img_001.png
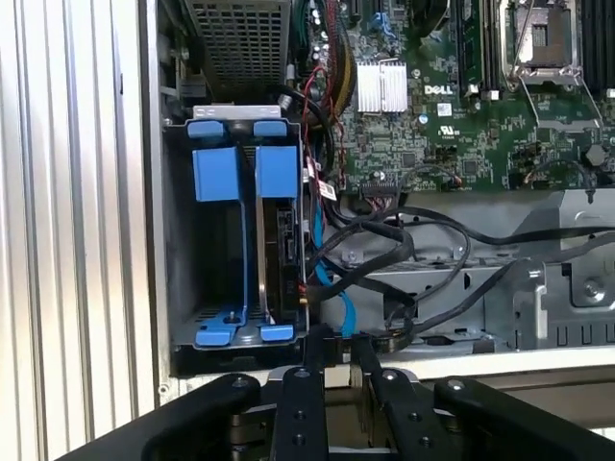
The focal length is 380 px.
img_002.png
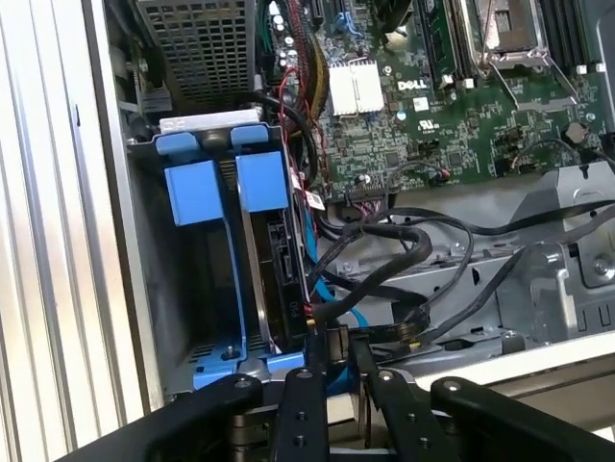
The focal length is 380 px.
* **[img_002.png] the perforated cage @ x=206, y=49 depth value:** 0.208 m
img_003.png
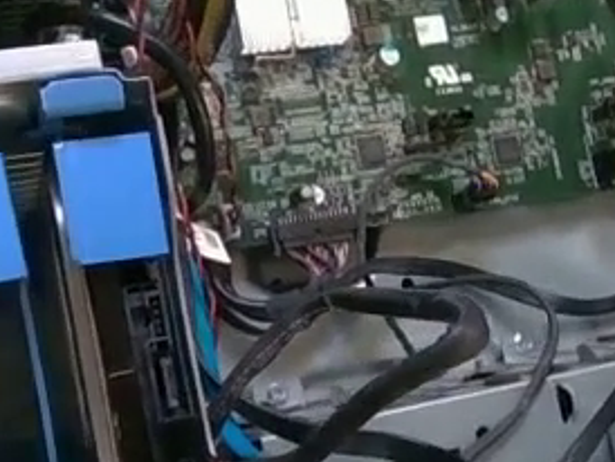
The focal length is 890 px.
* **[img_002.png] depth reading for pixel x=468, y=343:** 0.230 m
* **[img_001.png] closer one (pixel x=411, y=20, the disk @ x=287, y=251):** the disk @ x=287, y=251
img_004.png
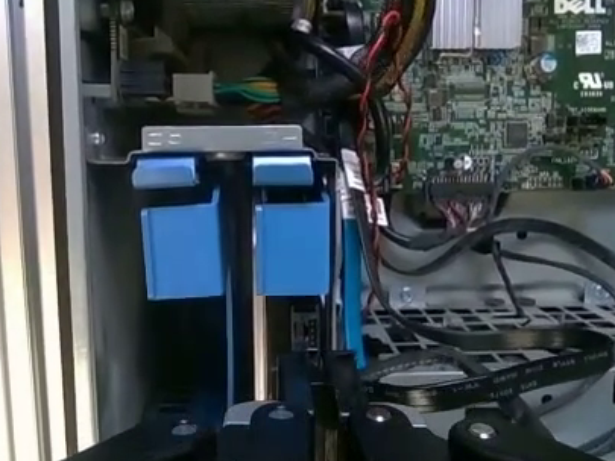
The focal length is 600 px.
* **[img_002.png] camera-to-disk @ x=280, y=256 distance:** 0.170 m
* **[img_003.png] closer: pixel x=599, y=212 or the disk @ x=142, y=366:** the disk @ x=142, y=366
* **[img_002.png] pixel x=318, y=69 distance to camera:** 0.254 m
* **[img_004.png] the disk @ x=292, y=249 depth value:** 0.161 m
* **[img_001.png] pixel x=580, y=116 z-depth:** 0.357 m
